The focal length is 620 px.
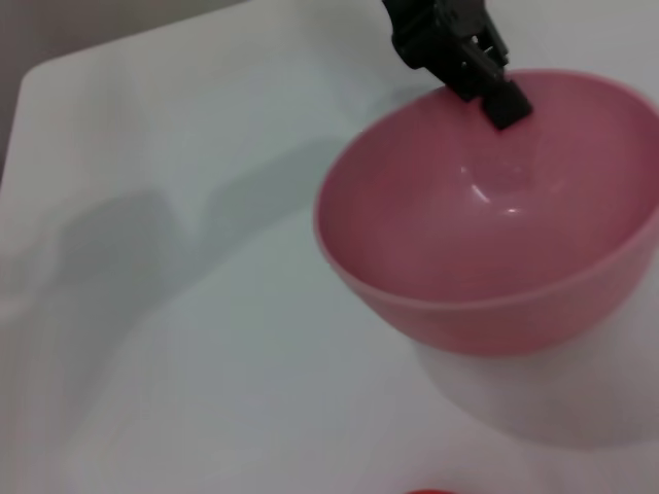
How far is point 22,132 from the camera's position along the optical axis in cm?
56.4

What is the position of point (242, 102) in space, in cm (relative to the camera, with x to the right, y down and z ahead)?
(-7.8, -12.2, 52.2)

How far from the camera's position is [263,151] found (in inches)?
18.33

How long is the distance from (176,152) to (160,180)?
35 millimetres

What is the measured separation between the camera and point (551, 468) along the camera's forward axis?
270 millimetres

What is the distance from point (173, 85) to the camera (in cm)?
56.6

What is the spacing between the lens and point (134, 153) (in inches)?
19.60

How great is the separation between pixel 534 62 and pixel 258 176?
0.747 ft

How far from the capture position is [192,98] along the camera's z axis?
54.3 centimetres

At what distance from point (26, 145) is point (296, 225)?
0.293m

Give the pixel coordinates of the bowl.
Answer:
[484,216]

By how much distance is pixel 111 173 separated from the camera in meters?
0.483

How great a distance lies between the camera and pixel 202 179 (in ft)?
1.487

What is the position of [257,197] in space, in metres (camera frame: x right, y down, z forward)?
(-0.054, -0.035, 0.427)

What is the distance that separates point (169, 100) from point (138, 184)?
0.117 meters
